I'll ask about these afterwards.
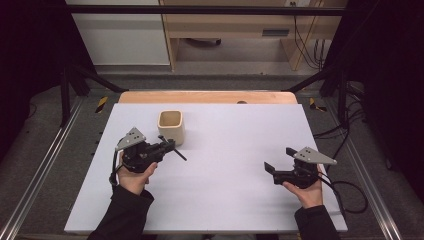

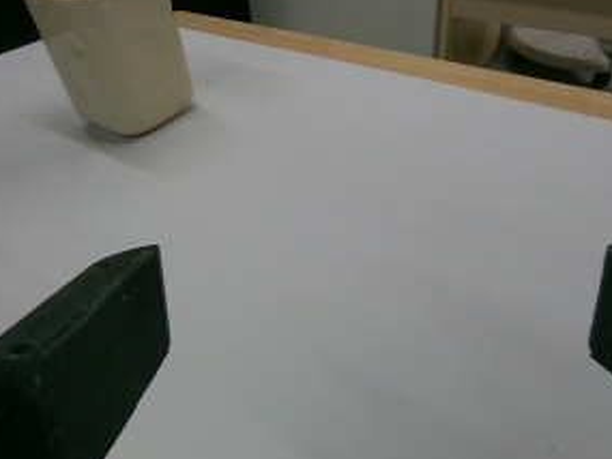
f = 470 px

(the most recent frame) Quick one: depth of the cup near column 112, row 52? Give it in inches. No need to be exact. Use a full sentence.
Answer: The distance from the camera to the cup near column 112, row 52 comes out to 13 inches.
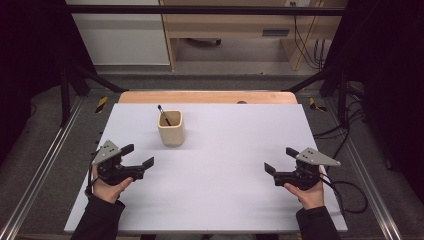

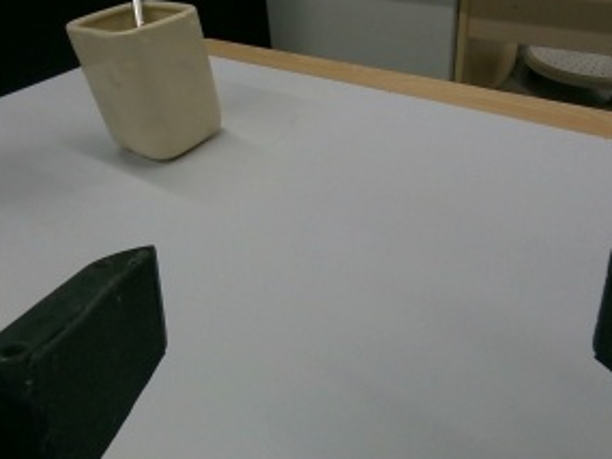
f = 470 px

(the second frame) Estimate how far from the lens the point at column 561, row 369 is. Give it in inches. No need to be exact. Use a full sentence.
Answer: The photo places the point at column 561, row 369 at a depth of 8 inches.
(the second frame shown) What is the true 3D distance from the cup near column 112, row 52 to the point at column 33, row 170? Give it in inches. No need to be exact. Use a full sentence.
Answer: Going straight from the cup near column 112, row 52 to the point at column 33, row 170 covers 4 inches.
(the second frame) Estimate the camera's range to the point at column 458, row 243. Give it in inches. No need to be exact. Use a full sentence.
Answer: The depth of the point at column 458, row 243 is 10 inches.
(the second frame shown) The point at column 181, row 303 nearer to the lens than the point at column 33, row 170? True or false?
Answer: True
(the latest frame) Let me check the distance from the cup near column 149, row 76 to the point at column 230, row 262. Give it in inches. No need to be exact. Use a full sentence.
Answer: The estimated distance from the point at column 230, row 262 to the cup near column 149, row 76 is 6 inches.
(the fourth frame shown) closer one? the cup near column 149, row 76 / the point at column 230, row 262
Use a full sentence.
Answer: Comparing how far the cup near column 149, row 76 and the point at column 230, row 262 are from the camera, the nearer is the point at column 230, row 262.
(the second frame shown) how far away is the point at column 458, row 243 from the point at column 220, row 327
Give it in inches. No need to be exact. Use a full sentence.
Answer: The Euclidean distance from the point at column 220, row 327 to the point at column 458, row 243 measures 5 inches.
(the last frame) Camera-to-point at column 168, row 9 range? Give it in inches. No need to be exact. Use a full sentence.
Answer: The distance between the lens and the point at column 168, row 9 is 15 inches.
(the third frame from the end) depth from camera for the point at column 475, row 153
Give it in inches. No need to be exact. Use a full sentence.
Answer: Seen from the camera, the point at column 475, row 153 lies at a depth of 13 inches.
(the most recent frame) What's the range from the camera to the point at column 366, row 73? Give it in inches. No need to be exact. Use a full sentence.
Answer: The estimated depth of the point at column 366, row 73 from the camera is 22 inches.
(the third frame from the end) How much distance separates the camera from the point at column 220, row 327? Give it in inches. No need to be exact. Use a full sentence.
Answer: The distance from the camera to the point at column 220, row 327 comes out to 9 inches.
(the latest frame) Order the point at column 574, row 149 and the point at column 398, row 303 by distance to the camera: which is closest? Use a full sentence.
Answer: Looking at the point at column 574, row 149 and the point at column 398, row 303, what sits nearer the lens is the point at column 398, row 303.
